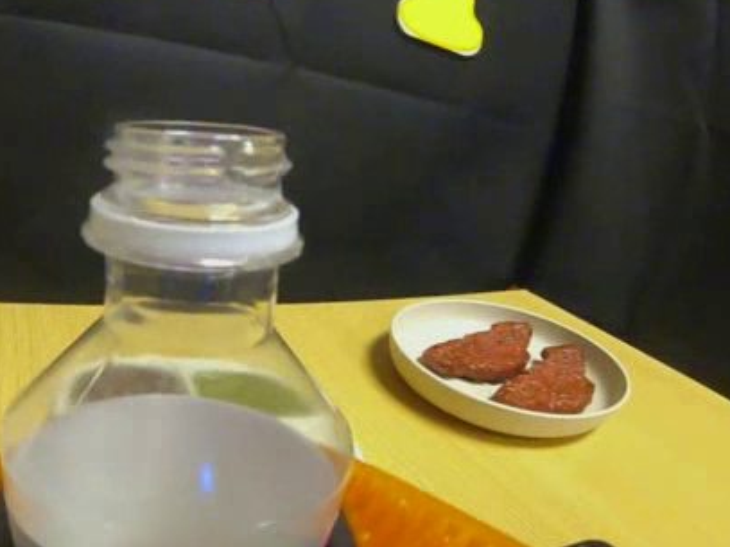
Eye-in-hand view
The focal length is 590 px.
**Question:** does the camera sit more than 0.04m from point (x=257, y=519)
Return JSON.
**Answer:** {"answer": true}

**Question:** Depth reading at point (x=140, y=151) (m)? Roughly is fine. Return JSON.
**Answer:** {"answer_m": 0.08}

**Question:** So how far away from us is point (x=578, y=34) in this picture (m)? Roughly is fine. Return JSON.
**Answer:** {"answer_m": 0.90}

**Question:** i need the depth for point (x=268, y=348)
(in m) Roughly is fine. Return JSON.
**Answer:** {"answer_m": 0.10}

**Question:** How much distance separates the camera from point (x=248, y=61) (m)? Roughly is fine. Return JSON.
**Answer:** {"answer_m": 0.52}

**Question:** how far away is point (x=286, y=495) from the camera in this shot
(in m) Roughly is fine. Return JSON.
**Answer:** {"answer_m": 0.09}

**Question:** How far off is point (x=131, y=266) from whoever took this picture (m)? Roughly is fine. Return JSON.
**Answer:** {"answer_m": 0.08}

